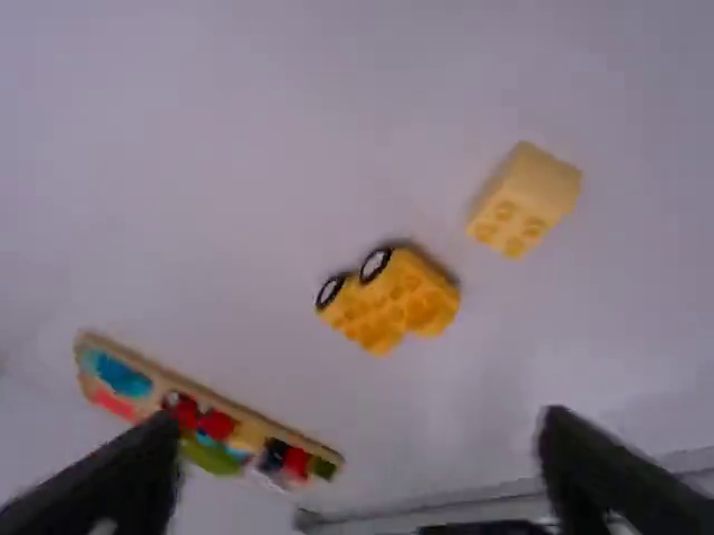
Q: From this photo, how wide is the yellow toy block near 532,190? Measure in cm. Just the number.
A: 3.7
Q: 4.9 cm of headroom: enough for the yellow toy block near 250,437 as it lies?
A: Yes
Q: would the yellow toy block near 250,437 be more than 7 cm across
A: No
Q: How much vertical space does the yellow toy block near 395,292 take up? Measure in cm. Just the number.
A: 3.0
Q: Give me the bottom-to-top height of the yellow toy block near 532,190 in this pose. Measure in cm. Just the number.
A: 2.0
